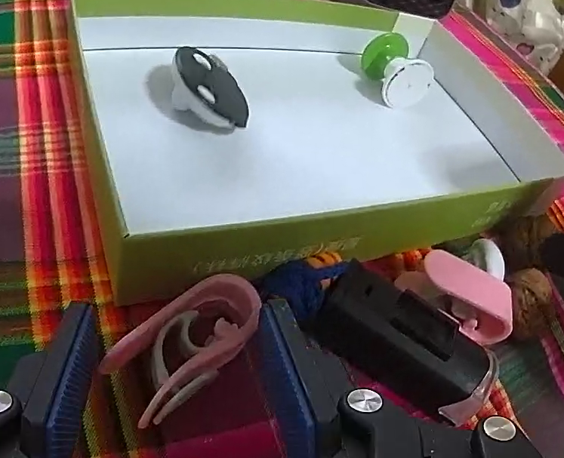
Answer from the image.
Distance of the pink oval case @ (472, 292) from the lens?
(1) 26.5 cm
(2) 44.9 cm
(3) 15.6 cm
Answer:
(3)
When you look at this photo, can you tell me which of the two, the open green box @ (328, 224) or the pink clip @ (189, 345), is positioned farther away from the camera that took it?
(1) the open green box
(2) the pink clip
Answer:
(1)
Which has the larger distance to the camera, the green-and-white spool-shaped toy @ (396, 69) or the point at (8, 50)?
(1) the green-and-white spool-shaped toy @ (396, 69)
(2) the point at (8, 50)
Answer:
(1)
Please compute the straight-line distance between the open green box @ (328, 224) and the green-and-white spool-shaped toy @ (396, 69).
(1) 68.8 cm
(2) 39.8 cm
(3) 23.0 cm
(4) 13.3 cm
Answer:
(4)
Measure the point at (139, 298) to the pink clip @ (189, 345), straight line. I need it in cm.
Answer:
2.4 cm
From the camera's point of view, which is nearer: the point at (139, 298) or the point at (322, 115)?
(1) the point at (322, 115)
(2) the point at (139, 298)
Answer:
(2)
